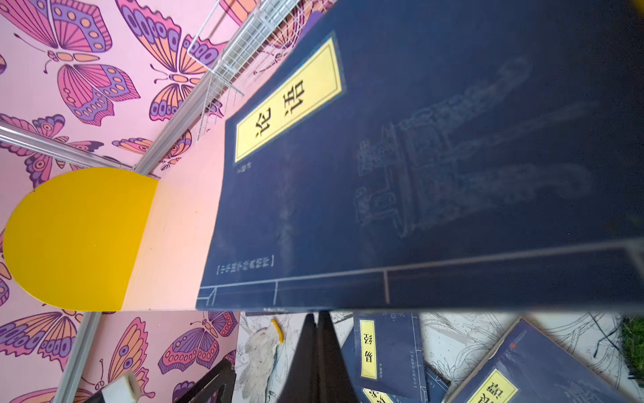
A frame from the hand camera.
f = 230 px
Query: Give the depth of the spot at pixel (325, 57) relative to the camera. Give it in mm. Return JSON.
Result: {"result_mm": 118}
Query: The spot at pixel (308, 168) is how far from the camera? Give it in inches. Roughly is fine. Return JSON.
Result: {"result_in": 4}
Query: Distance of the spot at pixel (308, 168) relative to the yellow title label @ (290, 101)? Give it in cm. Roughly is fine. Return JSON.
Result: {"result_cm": 5}
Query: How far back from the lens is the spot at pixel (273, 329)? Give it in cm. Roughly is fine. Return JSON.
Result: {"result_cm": 67}
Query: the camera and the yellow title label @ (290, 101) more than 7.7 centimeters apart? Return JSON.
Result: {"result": true}
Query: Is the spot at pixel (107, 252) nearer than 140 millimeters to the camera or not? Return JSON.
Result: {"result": false}
